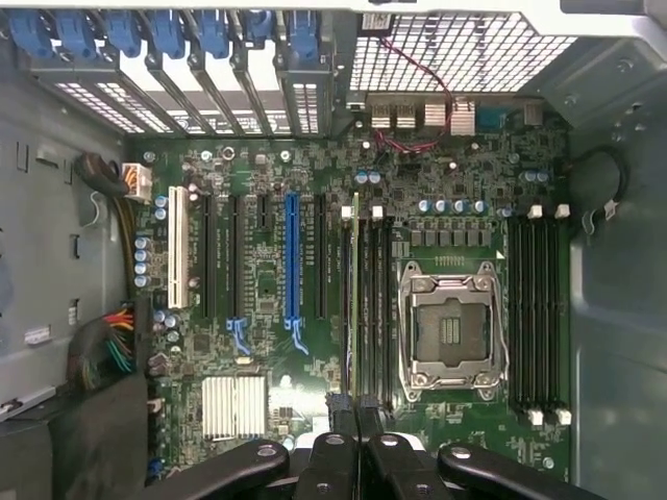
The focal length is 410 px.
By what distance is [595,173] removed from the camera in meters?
0.279

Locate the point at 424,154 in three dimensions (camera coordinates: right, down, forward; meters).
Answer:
(0.069, -0.075, 0.308)

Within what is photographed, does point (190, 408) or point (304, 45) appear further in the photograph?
point (190, 408)

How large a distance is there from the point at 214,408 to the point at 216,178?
16.8 cm

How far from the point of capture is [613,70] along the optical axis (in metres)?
0.204

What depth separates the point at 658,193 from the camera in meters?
0.231

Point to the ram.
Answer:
(354, 271)

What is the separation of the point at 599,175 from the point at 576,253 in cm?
6.1

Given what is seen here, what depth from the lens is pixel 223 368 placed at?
0.993 feet

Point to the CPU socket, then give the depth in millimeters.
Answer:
(450, 328), 304 millimeters

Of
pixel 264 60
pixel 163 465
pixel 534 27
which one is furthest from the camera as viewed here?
pixel 163 465

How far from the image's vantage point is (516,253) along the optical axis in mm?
306

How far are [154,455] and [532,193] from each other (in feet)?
1.120

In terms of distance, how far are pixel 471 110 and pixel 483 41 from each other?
0.075 metres

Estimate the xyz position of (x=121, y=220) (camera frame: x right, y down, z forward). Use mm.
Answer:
(-152, -25, 293)

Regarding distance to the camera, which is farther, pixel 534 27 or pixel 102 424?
pixel 102 424

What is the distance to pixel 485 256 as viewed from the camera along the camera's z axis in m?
0.308

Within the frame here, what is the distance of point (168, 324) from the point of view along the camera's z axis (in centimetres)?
29.5

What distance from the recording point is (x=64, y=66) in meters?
0.195
